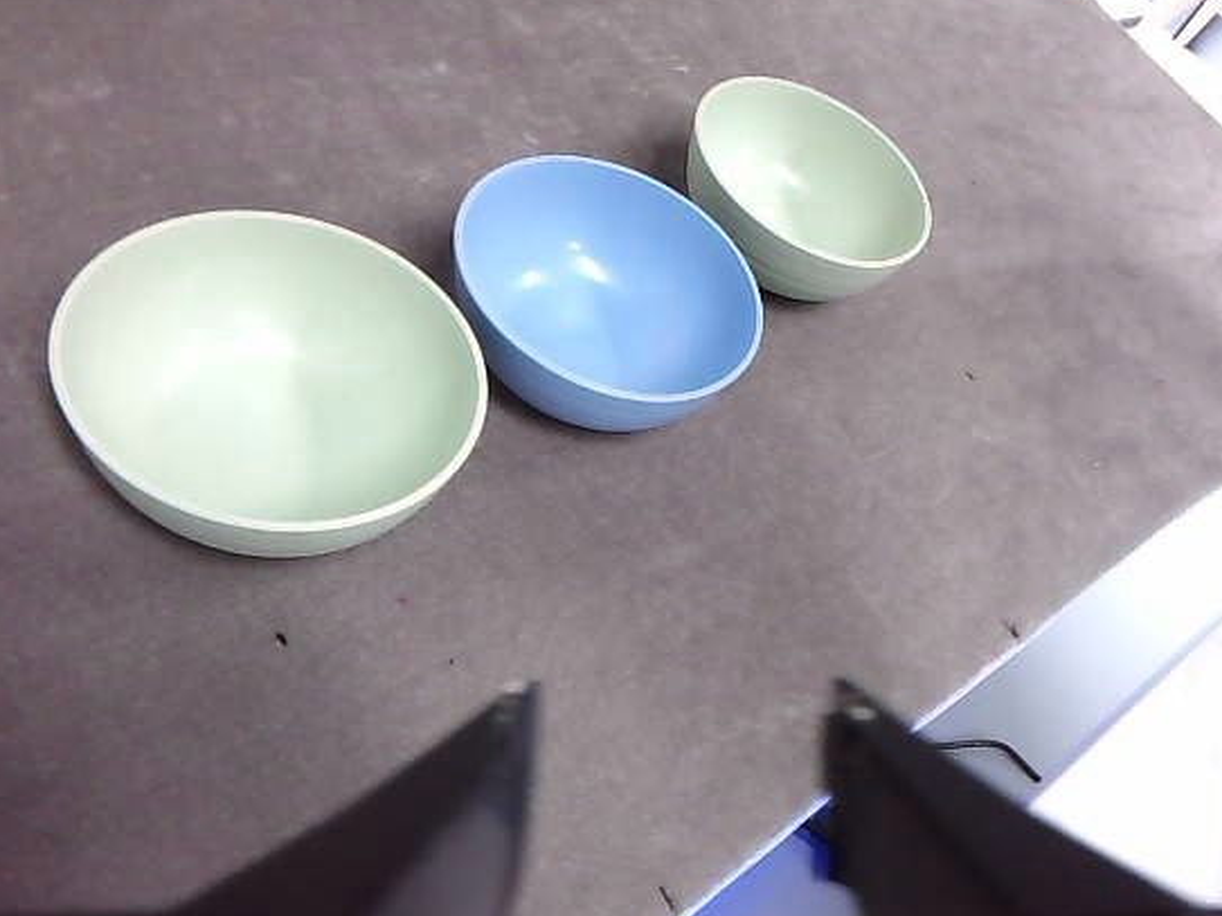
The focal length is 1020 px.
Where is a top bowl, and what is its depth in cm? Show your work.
Location: (813, 192)
Endpoints: (724, 82), (879, 278)
Apparent span = √((879 - 724)² + (278 - 82)²) = 250 px
Physical span ≈ 13.8 cm
Depth = focal length × physical span / apparent span = 1020 × 13.8 / 250 = 56.3 cm
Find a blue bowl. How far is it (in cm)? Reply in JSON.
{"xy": [608, 300], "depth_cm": 48.8}
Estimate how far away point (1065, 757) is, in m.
0.468
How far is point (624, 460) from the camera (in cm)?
45.4
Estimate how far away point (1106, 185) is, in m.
0.774
